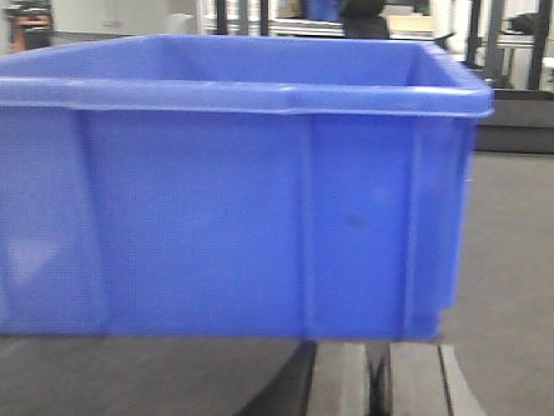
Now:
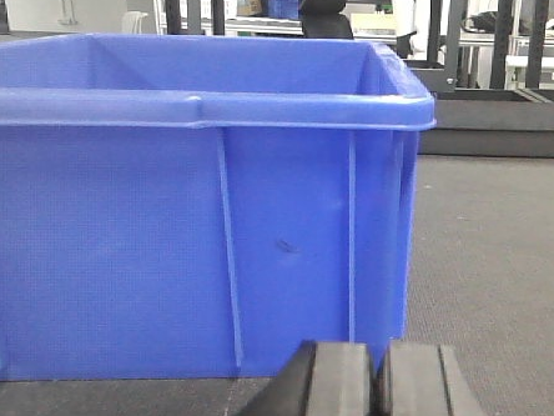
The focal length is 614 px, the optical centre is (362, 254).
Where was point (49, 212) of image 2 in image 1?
[154, 188]
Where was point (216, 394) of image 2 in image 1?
[288, 350]
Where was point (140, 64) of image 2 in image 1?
[204, 63]
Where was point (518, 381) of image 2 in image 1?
out of view
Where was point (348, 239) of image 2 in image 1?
[408, 215]
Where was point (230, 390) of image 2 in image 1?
hidden
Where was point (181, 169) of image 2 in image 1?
[267, 151]
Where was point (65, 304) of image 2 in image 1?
[162, 268]
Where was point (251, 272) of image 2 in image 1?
[322, 244]
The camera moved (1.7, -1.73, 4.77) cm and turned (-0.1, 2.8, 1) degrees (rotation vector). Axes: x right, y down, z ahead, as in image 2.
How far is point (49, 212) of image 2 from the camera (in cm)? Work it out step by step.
Same point in image 1: (154, 188)
Lens distortion: small
Corrected for the turn = (154, 188) rotated by (0.1, -2.8, -1) degrees = (119, 190)
Shift in x = 119 - 49 = 70 px
Pixels from centre = 119 - 362 = -243 px
Depth = (focal length * move right - pixels from centre * move ahead) / shift = (614 * 1.7 - (-243) * 4.77) / 70 = (1043.8 - (-1159.11)) / 70 = 2202.91 / 70 = 31.5 cm
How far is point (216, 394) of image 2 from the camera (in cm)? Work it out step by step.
Same point in image 1: (288, 350)
Lens distortion: small
Corrected for the turn = (288, 350) rotated by (0.1, -2.8, -1) degrees = (259, 351)
Shift in x = 259 - 216 = 43 px
Pixels from centre = 259 - 362 = -103 px
Depth = (focal length * move right - pixels from centre * move ahead) / shift = (614 * 1.7 - (-103) * 4.77) / 43 = (1043.8 - (-491.31)) / 43 = 1535.11 / 43 = 35.7 cm
